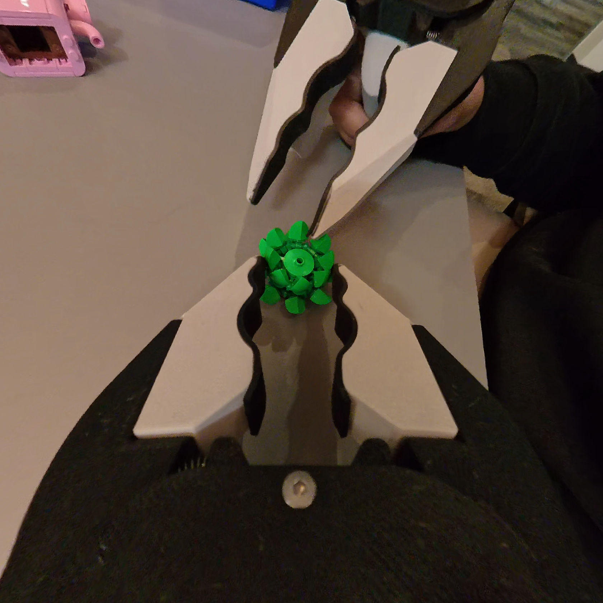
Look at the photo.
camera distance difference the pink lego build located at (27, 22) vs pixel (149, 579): 12.1 cm
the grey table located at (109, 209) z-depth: 16.7 cm
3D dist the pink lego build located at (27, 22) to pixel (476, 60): 24.4 cm
